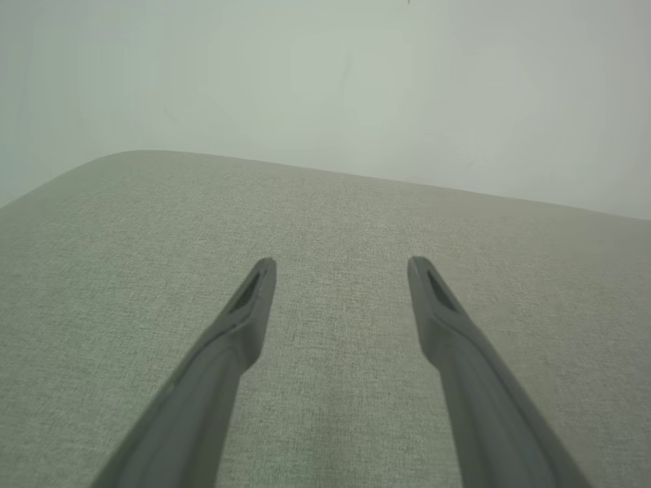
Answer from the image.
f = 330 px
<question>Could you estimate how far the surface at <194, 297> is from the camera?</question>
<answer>23.5 cm</answer>
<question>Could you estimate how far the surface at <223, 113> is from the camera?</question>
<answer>61.8 cm</answer>
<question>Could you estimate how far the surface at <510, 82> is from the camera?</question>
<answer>57.1 cm</answer>
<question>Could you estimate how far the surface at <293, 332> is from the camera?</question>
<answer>21.8 cm</answer>
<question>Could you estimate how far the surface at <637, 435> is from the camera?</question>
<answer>18.3 cm</answer>
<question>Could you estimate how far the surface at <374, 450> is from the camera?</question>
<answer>16.9 cm</answer>
